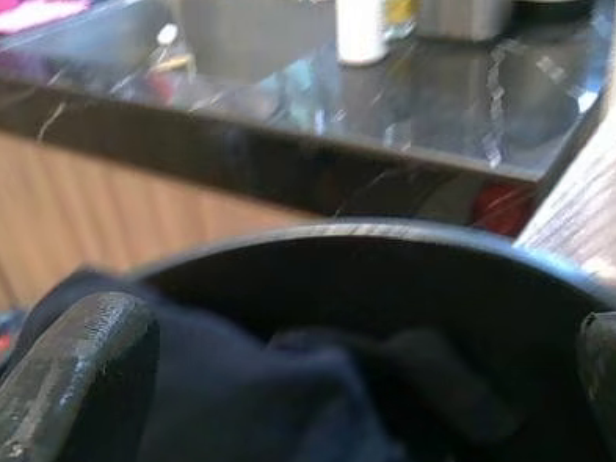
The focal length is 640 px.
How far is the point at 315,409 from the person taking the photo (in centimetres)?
23.5

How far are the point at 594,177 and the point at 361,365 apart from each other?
15.3 cm

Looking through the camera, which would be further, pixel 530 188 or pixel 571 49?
pixel 571 49

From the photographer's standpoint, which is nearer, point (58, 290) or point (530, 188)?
point (58, 290)

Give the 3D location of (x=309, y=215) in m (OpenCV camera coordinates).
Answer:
(0.003, -0.015, 0.650)

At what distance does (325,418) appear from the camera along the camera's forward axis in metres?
0.235

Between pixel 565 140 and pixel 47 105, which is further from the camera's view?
pixel 47 105

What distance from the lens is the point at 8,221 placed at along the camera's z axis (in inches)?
41.07

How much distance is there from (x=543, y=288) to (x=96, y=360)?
0.213 meters

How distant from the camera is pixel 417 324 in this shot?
0.299 metres

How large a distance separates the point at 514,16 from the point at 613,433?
758 mm

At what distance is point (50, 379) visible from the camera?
70mm

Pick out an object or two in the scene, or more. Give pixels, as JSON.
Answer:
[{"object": "dark countertop", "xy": [405, 104]}]

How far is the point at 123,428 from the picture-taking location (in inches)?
3.16

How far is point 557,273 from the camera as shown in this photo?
0.243 metres

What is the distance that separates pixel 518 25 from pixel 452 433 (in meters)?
0.587

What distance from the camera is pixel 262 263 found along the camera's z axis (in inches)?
11.49

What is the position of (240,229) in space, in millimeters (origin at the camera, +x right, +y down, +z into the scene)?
(-79, 0, 743)
